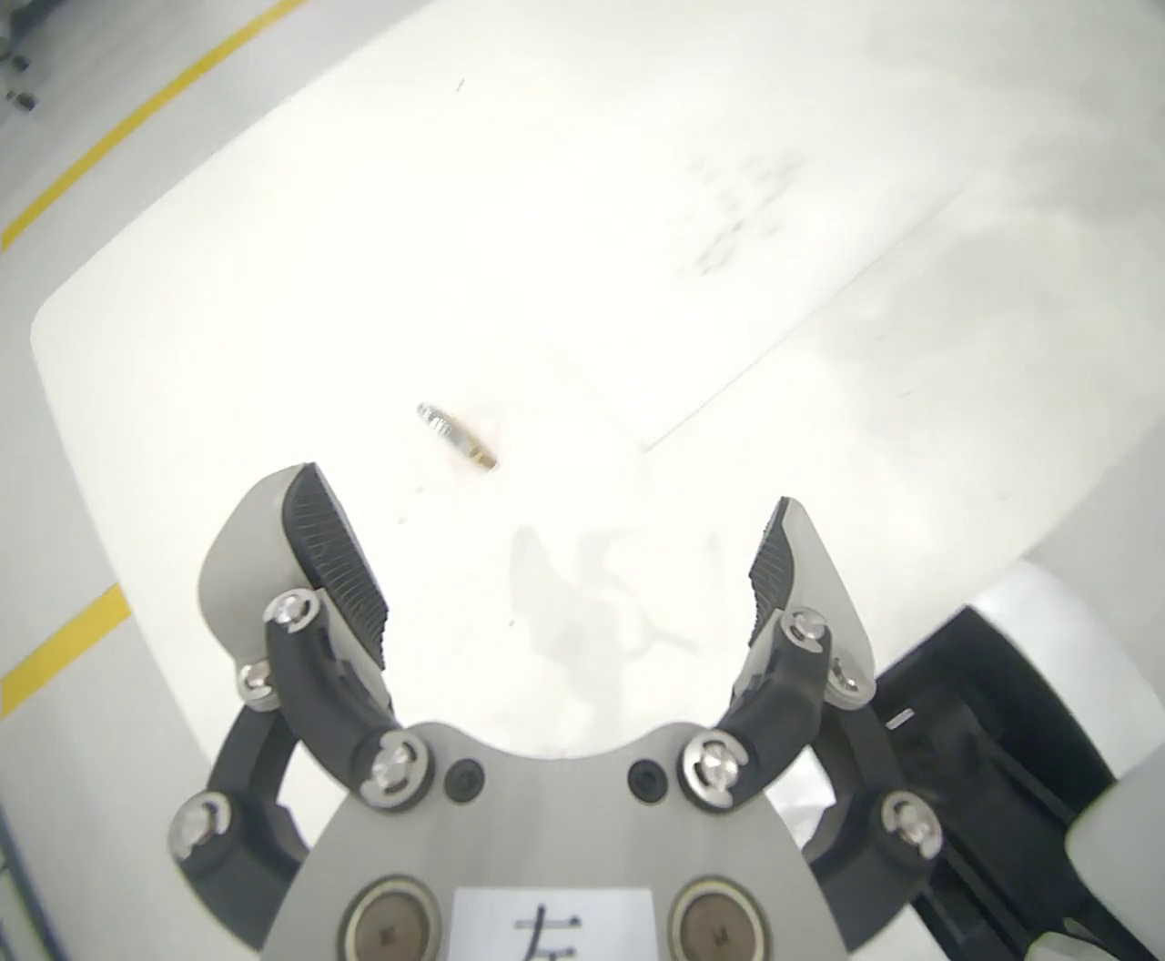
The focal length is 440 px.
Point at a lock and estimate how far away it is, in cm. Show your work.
Position in the image: (455, 438)
Edge pixels: (420, 404), (495, 466)
Apparent size = √((495 - 420)² + (466 - 404)²) = 97 px
Real size ≈ 5.8 cm
Depth = focal length · real size / apparent size = 440 · 5.8 / 97 = 26.3 cm
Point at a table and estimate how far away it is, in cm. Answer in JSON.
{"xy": [637, 136], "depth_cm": 29.6}
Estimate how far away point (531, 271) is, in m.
0.293
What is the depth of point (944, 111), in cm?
28.0
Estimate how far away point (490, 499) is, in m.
0.281
